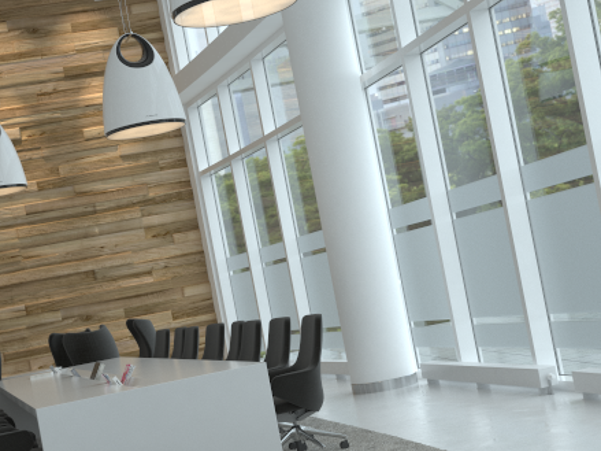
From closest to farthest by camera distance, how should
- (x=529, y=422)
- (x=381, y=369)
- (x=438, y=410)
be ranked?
(x=529, y=422)
(x=438, y=410)
(x=381, y=369)

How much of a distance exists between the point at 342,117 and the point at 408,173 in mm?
899

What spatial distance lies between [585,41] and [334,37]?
13.3 feet

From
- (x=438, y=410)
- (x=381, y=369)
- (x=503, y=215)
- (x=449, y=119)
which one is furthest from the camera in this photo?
(x=381, y=369)

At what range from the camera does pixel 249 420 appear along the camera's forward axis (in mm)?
7772

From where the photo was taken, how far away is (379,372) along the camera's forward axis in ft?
39.4

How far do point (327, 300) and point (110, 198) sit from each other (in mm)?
5044

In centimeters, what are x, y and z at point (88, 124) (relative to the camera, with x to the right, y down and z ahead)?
(-333, -158, 1896)

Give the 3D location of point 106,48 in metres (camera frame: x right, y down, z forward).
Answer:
(-3.06, -2.78, 19.10)

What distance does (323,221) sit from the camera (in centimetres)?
1227

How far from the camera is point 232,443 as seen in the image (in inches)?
304

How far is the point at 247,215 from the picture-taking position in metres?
17.6

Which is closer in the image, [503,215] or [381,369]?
[503,215]

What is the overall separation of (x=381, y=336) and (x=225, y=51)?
5.39m

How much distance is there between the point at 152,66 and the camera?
1264 cm

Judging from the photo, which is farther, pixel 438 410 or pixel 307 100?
pixel 307 100

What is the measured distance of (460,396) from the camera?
407 inches

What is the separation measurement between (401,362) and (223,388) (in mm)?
4586

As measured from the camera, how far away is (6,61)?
18.7m

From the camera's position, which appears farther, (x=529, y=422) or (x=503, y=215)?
(x=503, y=215)

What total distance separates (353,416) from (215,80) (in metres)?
8.24

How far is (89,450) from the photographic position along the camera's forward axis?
7.46 metres

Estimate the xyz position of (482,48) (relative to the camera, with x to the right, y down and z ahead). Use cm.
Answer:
(148, -144, 1006)
